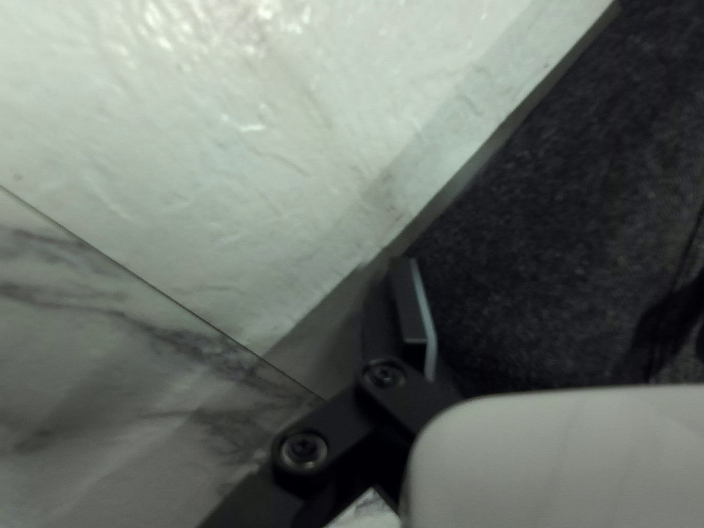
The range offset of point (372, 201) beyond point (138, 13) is 5.8 cm.
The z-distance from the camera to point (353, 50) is 11.0 cm.
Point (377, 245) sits 14.9 cm from the camera.
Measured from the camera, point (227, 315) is 12.6 cm away.
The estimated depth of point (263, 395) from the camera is 15.1 cm.
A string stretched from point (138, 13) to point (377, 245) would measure 8.6 cm.
